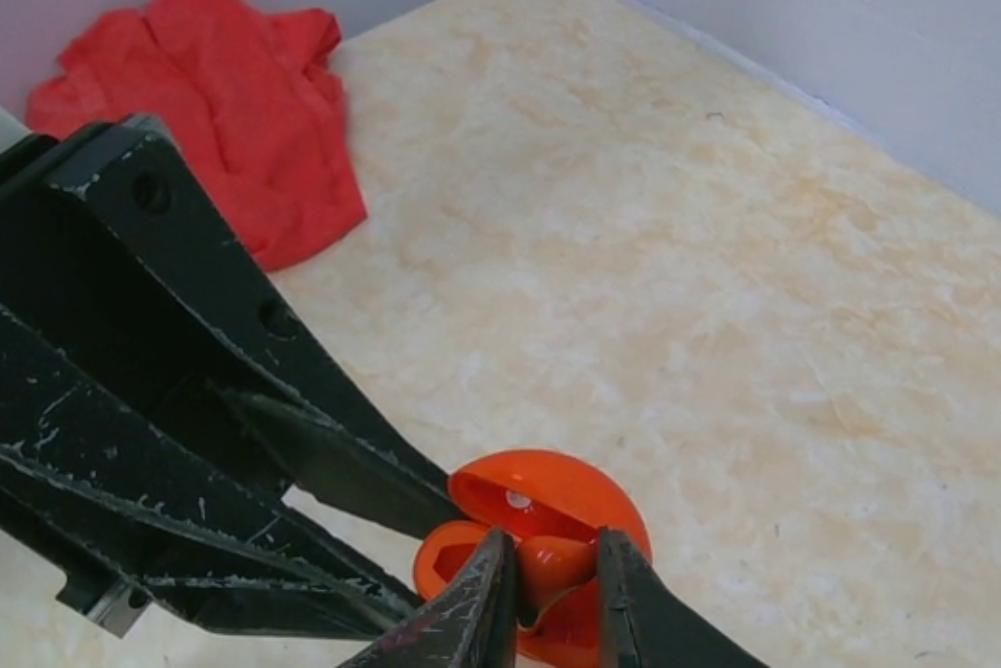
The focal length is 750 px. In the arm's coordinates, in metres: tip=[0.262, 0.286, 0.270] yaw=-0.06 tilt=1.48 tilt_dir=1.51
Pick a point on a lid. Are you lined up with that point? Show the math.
Lid: pixel (546, 479)
Where the gripper would land if lowered vertically: (564, 544)
Gap right in the picture ≈ -0.005 m
Gap up in the picture ≈ 0.013 m
Picture right, in the arm's axes = (cos(yaw), sin(yaw)) = (cos(-0.06), sin(-0.06)) = (0.998, -0.060)
Picture up, in the arm's axes = (-sin(yaw), cos(yaw)) = (0.060, 0.998)
Move = gap right × picture right + gap up × picture up = -0.005 × (0.998, -0.060) + 0.013 × (0.060, 0.998) = (-0.004, 0.013) m
Goal = tip + move = (0.262, 0.286) + (-0.004, 0.013) = (0.258, 0.299) m
Length of the move = √((-0.004)² + 0.013²) = 0.014 m
Lined up (within 0.02 m)? 0.014 < 0.02, so yes
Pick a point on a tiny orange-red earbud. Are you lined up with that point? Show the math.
Tiny orange-red earbud: pixel (557, 559)
Where the gripper would land if lowered vertically: (564, 544)
Gap right in the picture ≈ -0.002 m
Gap up in the picture ≈ -0.005 m
Picture right, in the arm's axes = (cos(yaw), sin(yaw)) = (cos(-0.06), sin(-0.06)) = (0.998, -0.060)
Picture up, in the arm's axes = (-sin(yaw), cos(yaw)) = (0.060, 0.998)
Move = gap right × picture right + gap up × picture up = -0.002 × (0.998, -0.060) + (-0.005) × (0.060, 0.998) = (-0.002, -0.005) m
Goal = tip + move = (0.262, 0.286) + (-0.002, -0.005) = (0.260, 0.281) m
Length of the move = √((-0.002)² + (-0.005)²) = 0.005 m
Lined up (within 0.02 m)? 0.005 < 0.02, so yes
